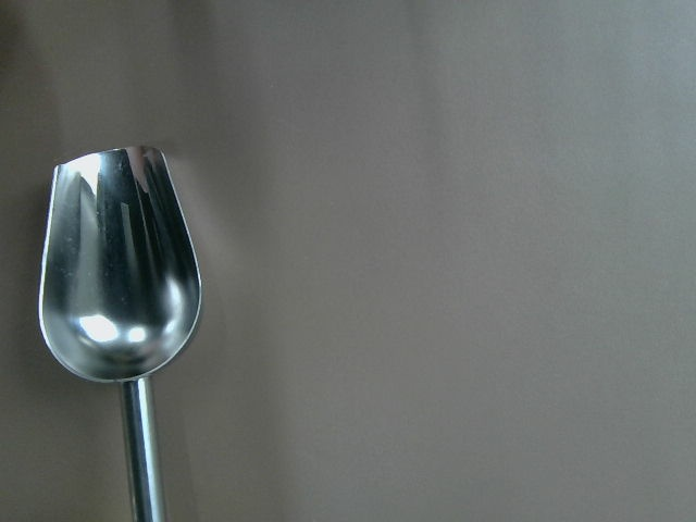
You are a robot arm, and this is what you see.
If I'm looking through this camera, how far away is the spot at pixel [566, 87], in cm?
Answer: 33.4 cm
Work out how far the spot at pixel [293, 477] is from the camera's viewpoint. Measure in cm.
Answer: 34.4 cm
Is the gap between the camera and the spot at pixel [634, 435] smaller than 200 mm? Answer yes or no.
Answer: no
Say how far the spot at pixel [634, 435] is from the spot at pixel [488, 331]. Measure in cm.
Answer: 12.5 cm
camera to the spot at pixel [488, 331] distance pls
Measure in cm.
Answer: 34.1 cm
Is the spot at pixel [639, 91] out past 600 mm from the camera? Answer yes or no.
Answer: no
